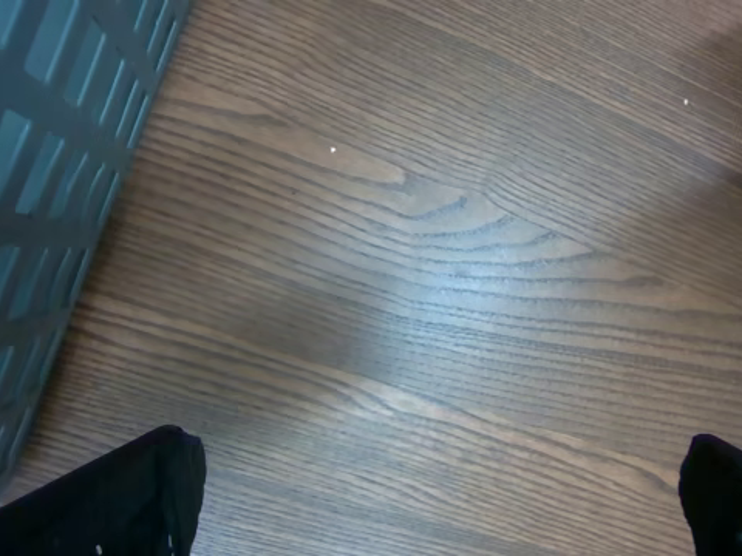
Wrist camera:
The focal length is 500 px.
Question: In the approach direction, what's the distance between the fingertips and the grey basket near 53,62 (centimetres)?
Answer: 7.7 centimetres

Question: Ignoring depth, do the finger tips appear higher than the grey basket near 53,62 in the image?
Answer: no

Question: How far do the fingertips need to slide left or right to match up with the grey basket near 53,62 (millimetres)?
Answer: 104 millimetres left

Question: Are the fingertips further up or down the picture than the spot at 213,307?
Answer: down

